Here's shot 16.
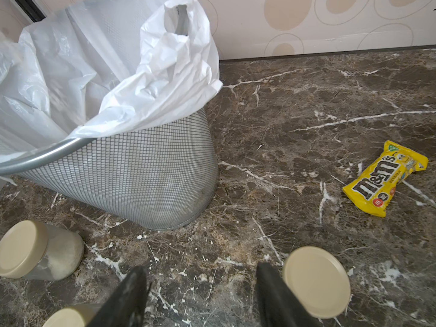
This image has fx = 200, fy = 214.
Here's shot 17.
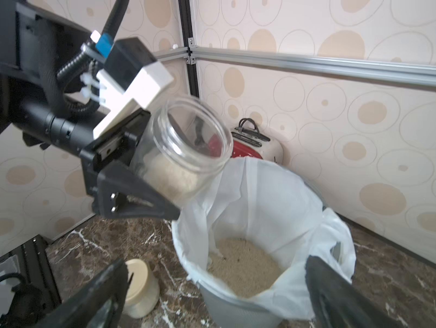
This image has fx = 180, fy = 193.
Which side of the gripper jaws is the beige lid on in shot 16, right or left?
Left.
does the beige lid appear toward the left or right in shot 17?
Left.
